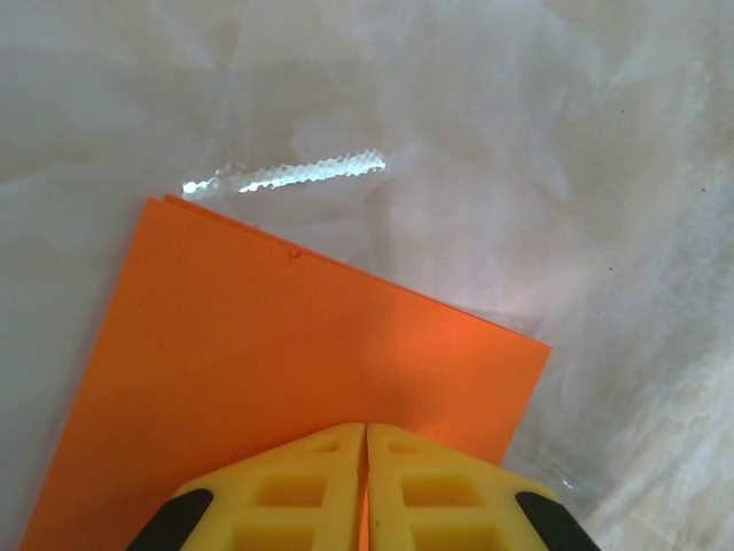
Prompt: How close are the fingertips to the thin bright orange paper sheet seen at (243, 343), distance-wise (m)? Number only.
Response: 0.037

